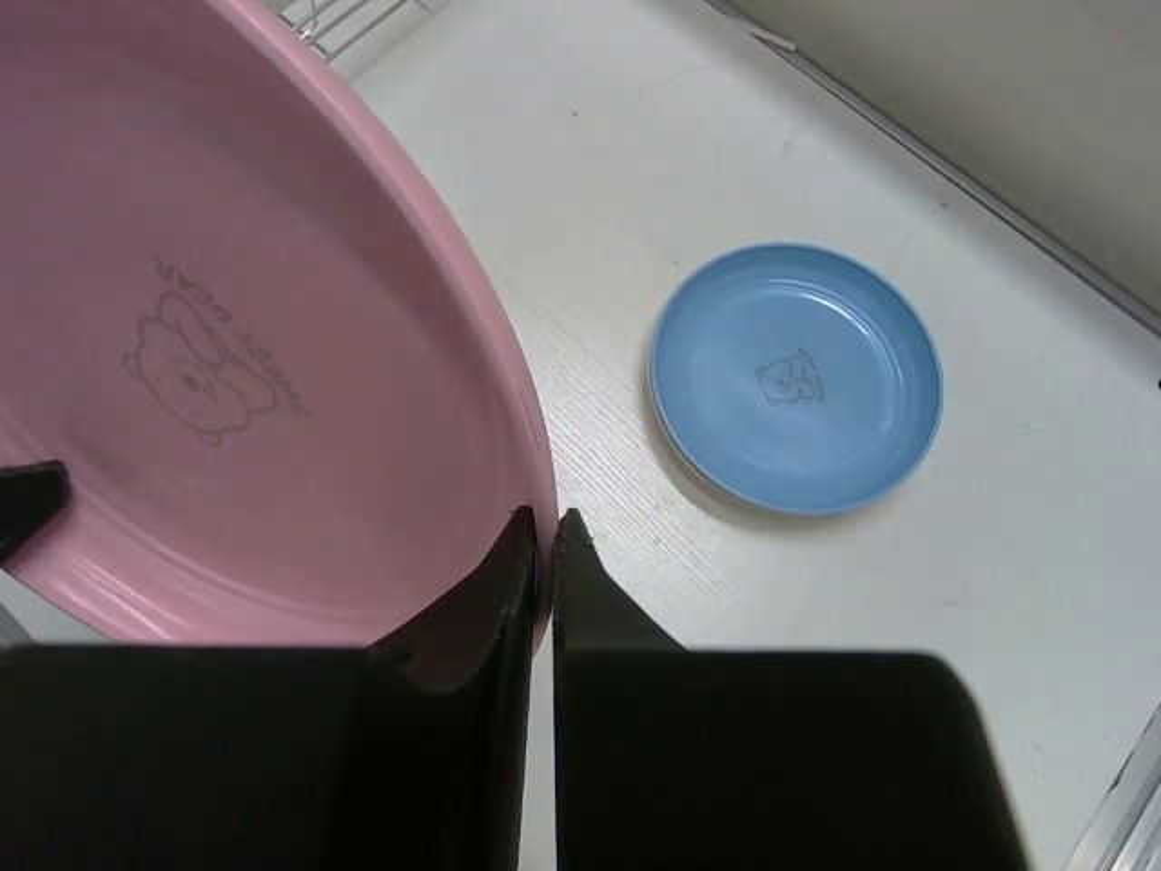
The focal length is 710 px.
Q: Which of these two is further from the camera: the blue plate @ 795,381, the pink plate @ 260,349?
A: The blue plate
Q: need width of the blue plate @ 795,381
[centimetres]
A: 20.0 cm
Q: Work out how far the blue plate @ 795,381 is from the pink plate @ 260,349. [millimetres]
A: 412 mm
